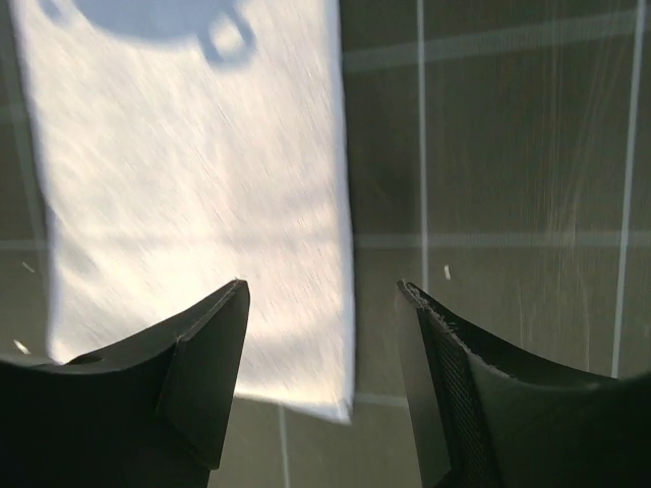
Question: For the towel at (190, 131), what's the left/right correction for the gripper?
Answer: Left: 3.6 inches.

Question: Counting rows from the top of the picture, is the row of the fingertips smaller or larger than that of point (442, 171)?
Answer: Larger.

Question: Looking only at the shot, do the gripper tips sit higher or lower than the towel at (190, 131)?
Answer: Lower.

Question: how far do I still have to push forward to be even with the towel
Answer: ~5.8 inches.

